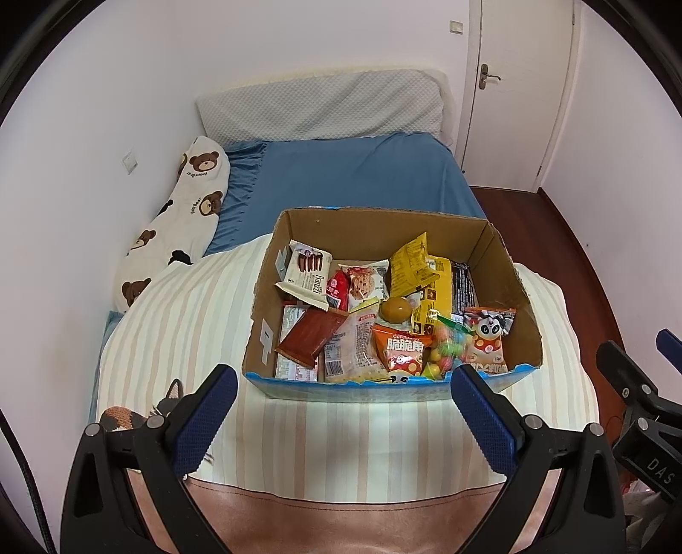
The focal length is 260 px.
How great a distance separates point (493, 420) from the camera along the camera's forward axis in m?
0.068

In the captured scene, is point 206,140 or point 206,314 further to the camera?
point 206,140

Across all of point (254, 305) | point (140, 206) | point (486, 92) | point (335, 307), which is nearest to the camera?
point (254, 305)

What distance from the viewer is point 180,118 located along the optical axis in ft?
3.410

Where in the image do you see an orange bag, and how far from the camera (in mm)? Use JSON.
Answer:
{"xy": [402, 348], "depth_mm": 306}

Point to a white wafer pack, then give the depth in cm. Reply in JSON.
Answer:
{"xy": [307, 279], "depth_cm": 36.5}

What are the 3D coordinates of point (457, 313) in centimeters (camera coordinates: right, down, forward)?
(16.4, 3.6, 34.6)

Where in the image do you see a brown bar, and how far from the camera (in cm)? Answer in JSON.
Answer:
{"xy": [310, 336], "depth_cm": 33.1}

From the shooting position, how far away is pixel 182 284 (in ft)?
1.424

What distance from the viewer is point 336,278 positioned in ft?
1.218

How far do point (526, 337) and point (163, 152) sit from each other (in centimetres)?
152.6

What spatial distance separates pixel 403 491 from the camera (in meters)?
0.255

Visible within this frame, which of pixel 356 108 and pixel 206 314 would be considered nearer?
pixel 206 314

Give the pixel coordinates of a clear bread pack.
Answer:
(352,350)

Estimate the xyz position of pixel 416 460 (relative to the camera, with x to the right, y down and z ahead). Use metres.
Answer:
(0.095, 0.218, 0.273)

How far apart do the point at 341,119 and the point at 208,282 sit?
1331 millimetres

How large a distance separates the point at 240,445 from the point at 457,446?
28.9cm

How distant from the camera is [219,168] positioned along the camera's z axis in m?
1.142

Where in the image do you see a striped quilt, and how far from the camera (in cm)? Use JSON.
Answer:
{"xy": [324, 439], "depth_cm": 29.2}

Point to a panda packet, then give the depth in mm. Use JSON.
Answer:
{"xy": [488, 336], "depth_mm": 308}

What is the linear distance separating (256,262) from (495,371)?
1.355 feet

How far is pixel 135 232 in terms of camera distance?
0.865 meters

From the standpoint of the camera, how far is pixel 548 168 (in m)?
1.509
